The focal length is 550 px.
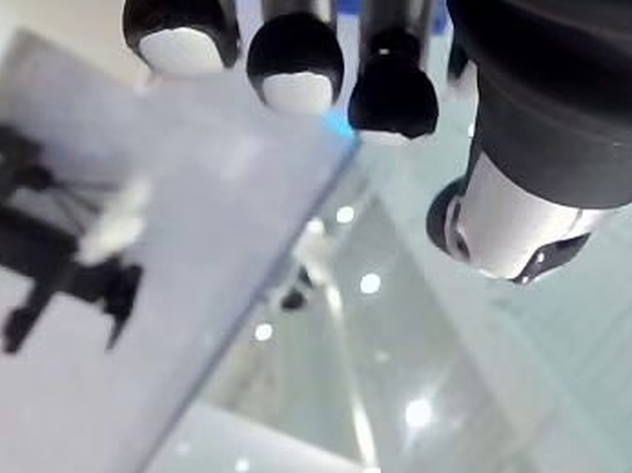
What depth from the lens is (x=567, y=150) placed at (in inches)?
3.13

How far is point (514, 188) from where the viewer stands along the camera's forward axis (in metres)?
0.095

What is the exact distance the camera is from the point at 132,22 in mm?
108

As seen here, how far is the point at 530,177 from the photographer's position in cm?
9.0

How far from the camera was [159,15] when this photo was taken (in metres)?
0.106

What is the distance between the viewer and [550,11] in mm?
58

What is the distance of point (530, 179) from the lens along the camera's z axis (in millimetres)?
90

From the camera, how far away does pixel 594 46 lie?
2.48 inches
